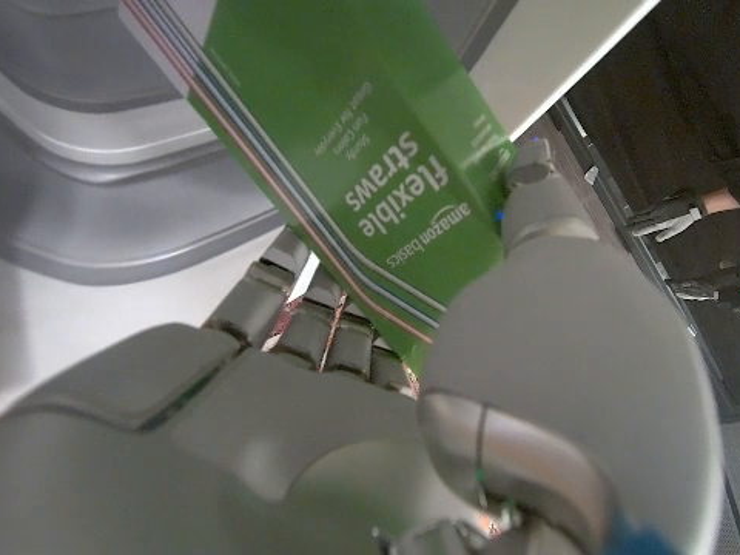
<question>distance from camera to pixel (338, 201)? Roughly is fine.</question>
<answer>Approx. 107 mm.</answer>
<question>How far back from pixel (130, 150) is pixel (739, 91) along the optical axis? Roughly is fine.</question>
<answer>Approx. 409 mm.</answer>
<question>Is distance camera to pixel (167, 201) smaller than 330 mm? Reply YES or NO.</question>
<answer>YES.</answer>
